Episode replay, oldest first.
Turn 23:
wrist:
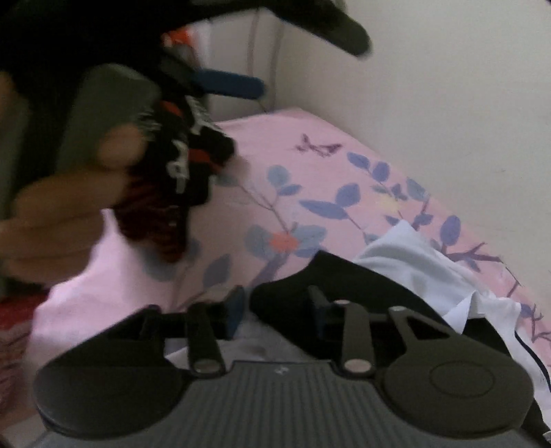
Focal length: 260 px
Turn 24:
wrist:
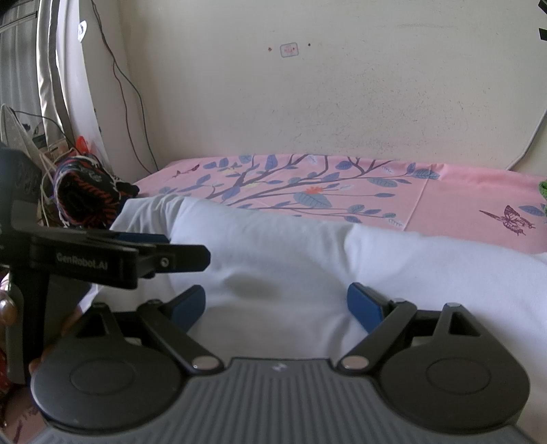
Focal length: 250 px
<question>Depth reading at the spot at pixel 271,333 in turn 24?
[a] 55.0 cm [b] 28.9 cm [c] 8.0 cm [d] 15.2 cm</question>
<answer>[d] 15.2 cm</answer>
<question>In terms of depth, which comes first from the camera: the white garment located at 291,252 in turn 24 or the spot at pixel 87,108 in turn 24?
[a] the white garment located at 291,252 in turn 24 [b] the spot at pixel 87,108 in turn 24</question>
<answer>[a] the white garment located at 291,252 in turn 24</answer>
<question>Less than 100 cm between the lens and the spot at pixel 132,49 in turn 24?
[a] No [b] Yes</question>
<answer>[b] Yes</answer>
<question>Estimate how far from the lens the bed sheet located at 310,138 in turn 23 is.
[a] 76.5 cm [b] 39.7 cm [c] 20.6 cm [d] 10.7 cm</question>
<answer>[b] 39.7 cm</answer>
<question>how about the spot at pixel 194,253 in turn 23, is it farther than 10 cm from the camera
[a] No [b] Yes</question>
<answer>[b] Yes</answer>
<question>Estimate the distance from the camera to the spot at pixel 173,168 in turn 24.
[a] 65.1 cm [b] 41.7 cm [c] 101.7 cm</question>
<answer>[a] 65.1 cm</answer>
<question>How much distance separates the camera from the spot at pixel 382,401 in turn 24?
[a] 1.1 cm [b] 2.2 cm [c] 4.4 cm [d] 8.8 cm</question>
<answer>[c] 4.4 cm</answer>
